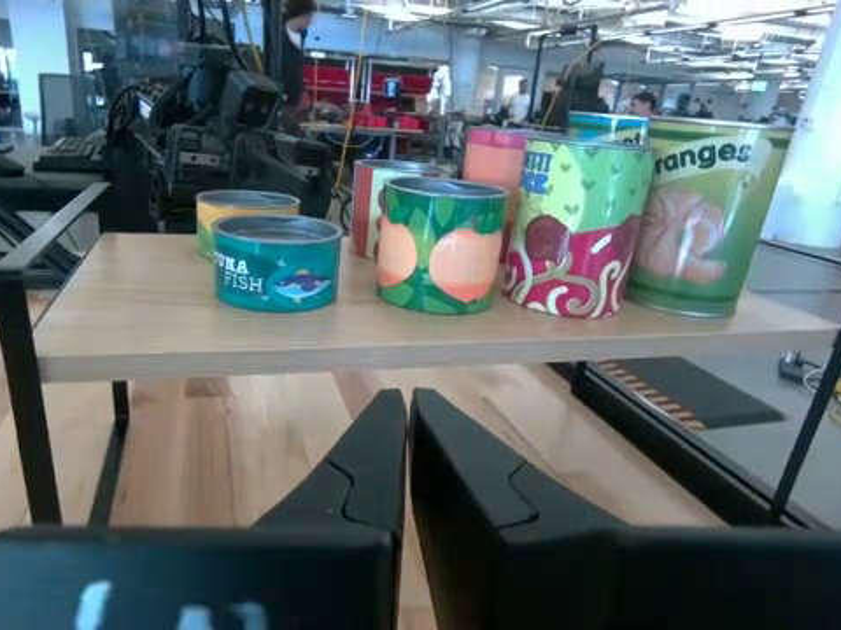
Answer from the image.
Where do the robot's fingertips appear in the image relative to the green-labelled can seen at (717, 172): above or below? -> In the image, the robot's fingertips are below the green-labelled can seen at (717, 172).
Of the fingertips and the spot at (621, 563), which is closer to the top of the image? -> The fingertips are nearer the top of the image than the spot at (621, 563).
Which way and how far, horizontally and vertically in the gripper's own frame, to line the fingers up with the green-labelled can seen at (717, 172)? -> You'd move 17.8 cm right and 2.5 cm up.
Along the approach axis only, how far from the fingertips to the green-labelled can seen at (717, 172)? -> Around 19.9 cm to go.
